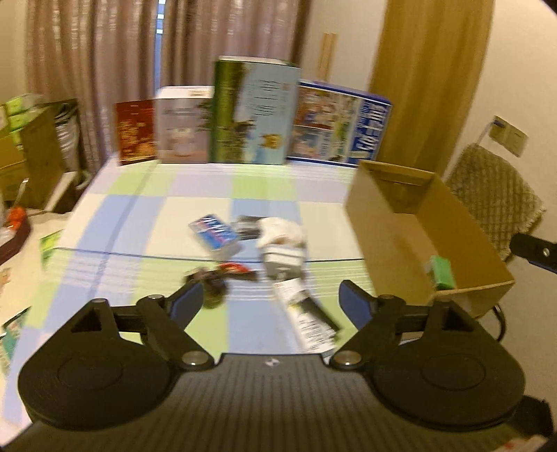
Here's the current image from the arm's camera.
Quick sanity check: the spot at pixel (411, 292) more than 20 inches out from the camera? Format: JSON
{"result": false}

What's the depth of the spot at pixel (177, 121) in this frame, in inches? Format: JSON
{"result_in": 22.3}

Determine the distance from the spot at pixel (403, 256) to the spot at pixel (177, 121). (Unit: inches) Format: JSON
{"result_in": 22.0}

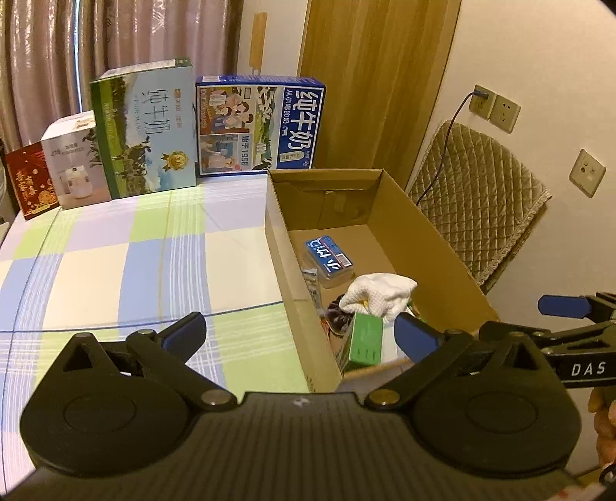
Quick sanity check: the spot at pixel (339, 65) more than 50 inches out from the camera? Format: JSON
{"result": false}

What's the depth of the spot at pixel (483, 202) in this frame, in inches? Format: JSON
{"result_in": 27.1}

Determine the distance from the spot at pixel (308, 190) to the spot at pixel (411, 149). (Unit: inches) Format: JSON
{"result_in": 25.4}

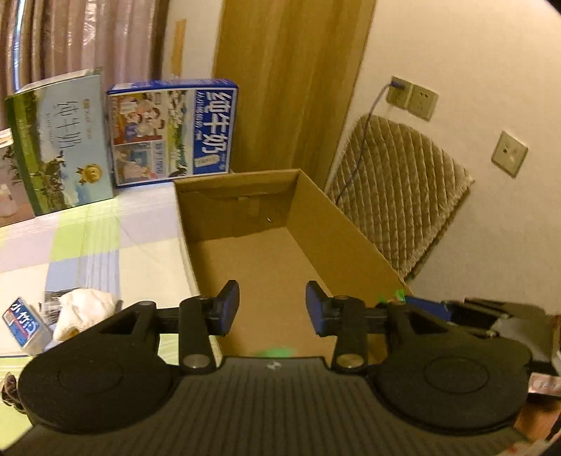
Quick sanity check: the spot at pixel (359, 28) more than 40 inches out from the camera? Format: JSON
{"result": false}

What's the depth of the spot at pixel (444, 91) in this frame, in inches? Format: JSON
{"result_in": 21.3}

Determine the distance from the spot at pixel (166, 133) to the spot at pixel (292, 54). (Unit: inches) Format: JSON
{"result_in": 16.0}

